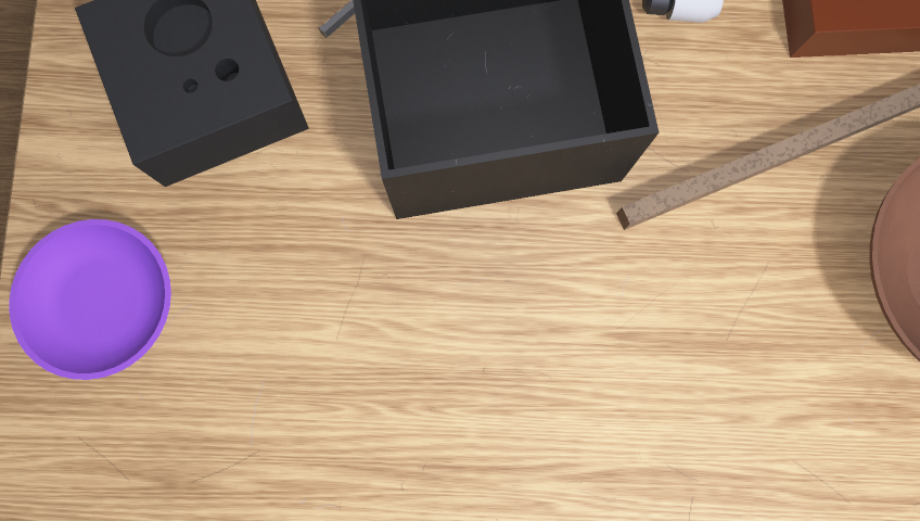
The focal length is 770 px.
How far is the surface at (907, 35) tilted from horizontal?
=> about 90 deg
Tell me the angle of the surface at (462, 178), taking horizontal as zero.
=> about 90 deg
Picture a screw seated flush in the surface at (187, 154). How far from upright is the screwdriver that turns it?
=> about 90 deg
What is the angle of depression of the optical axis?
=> about 80 deg
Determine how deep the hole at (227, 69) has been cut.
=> about 1.7 centimeters
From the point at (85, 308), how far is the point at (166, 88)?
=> about 11.8 centimeters
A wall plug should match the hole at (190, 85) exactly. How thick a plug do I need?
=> about 0.7 centimeters
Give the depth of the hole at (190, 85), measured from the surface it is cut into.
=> about 0.7 centimeters
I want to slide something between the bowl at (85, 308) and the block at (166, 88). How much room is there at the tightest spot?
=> about 2.6 centimeters
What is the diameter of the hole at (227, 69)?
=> about 1.1 centimeters
